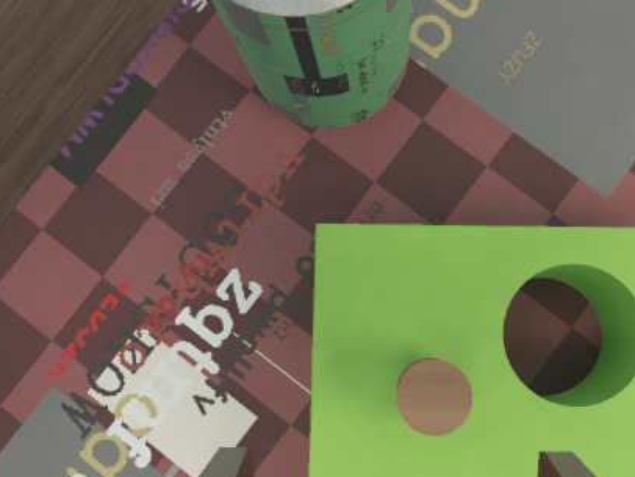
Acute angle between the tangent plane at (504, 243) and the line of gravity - 90°
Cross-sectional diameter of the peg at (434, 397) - 1 in
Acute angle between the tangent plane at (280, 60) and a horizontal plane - 90°
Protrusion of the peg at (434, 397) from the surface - 1 in
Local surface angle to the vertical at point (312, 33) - 0°
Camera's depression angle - 78°
